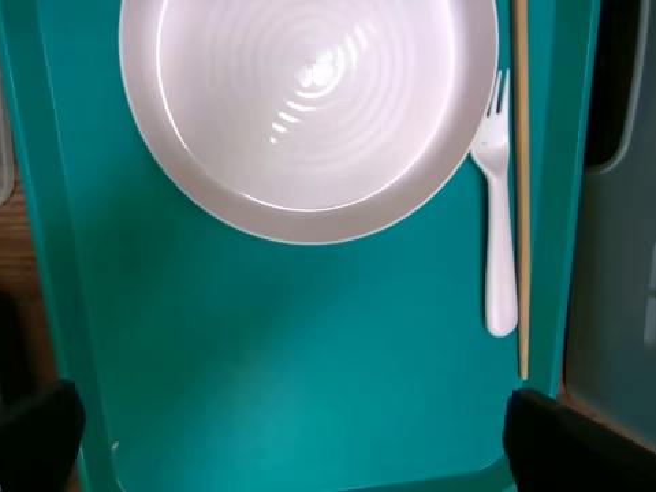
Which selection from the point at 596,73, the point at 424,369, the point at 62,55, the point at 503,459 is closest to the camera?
the point at 62,55

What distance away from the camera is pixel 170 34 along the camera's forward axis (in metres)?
0.214

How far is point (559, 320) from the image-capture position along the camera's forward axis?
0.947ft

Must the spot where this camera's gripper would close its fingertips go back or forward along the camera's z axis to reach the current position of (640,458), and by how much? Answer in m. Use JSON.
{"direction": "back", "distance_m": 0.028}

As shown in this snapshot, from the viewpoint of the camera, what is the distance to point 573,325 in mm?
304

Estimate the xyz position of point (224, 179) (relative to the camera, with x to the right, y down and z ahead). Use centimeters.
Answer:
(-5.6, -3.6, 23.6)

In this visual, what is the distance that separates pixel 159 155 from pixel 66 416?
0.505 ft

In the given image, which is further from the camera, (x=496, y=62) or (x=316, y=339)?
(x=316, y=339)

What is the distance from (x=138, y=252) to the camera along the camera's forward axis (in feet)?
0.795

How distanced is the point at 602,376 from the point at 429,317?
11.3 cm

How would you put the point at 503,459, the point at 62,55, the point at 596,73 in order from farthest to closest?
the point at 503,459 > the point at 596,73 > the point at 62,55

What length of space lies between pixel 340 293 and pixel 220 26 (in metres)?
0.160

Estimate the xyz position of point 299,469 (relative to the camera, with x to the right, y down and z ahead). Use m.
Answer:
(-0.019, 0.150, 0.295)

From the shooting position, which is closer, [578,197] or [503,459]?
[578,197]

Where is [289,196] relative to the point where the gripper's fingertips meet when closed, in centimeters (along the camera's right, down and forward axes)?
(-1.4, -6.2, 15.0)

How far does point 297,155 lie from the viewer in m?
0.241

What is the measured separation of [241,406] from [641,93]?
0.281m

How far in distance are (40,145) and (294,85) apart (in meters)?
0.133

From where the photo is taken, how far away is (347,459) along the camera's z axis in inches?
11.82

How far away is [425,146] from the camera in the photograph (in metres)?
0.251

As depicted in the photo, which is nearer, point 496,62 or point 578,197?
point 496,62

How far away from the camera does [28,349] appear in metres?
0.242

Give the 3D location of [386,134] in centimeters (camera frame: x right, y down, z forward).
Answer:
(3.1, -6.1, 24.7)

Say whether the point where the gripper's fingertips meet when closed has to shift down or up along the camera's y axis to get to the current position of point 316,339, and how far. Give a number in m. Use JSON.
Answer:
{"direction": "down", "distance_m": 0.024}

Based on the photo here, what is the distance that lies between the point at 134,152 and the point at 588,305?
0.286 metres

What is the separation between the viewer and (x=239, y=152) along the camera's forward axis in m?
0.235

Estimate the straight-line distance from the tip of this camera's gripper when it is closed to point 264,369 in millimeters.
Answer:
186
